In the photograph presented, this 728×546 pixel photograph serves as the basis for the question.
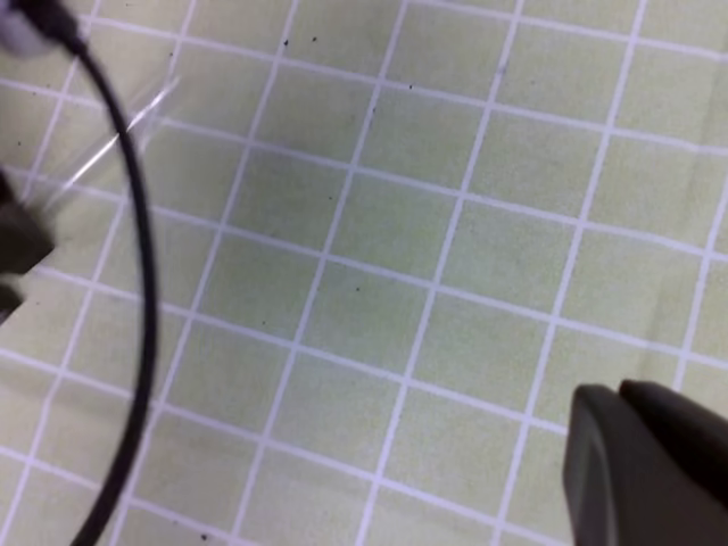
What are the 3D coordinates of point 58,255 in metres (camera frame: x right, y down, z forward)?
(-0.132, -0.017, 0.314)

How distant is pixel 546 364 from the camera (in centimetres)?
26.9

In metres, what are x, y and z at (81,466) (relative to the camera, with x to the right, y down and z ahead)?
(-0.115, 0.074, 0.295)

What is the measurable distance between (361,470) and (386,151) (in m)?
0.13

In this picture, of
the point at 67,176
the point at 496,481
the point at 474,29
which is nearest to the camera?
the point at 496,481

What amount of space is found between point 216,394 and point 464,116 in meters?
0.16

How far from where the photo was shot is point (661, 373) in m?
0.26

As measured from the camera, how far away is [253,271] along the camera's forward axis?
0.30m

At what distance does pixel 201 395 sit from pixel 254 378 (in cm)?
2.4

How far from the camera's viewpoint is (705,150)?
0.892 ft

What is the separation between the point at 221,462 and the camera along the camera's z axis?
0.935 feet

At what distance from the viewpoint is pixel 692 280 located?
26.5 cm

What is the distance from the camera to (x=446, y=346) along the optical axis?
0.28 m

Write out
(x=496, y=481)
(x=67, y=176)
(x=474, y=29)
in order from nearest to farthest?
(x=496, y=481), (x=474, y=29), (x=67, y=176)

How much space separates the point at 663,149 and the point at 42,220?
268 millimetres

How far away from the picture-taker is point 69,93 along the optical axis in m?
0.33

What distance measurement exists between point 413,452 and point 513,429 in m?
0.04

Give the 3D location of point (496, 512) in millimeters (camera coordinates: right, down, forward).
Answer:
(55, 83, 263)

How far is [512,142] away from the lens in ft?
0.94

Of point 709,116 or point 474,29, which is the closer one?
point 709,116

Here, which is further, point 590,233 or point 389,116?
point 389,116

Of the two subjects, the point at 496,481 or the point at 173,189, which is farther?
the point at 173,189

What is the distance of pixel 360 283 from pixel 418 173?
2.07 inches
